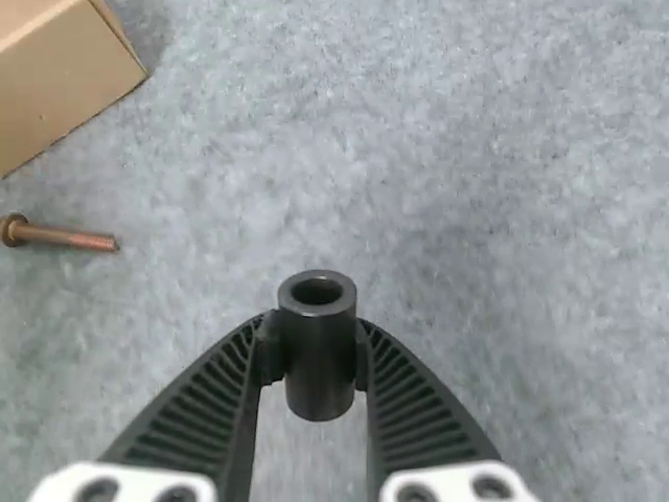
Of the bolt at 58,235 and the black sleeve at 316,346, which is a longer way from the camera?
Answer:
That would be the bolt.
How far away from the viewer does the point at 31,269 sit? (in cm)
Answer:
Close to 28.0cm.
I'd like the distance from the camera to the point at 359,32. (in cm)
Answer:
It's roughly 30.5cm from the lens.
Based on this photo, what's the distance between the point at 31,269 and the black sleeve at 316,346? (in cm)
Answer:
Just about 24.2cm.
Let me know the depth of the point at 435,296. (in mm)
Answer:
About 237mm from the camera.
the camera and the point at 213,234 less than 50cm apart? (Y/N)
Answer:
Y
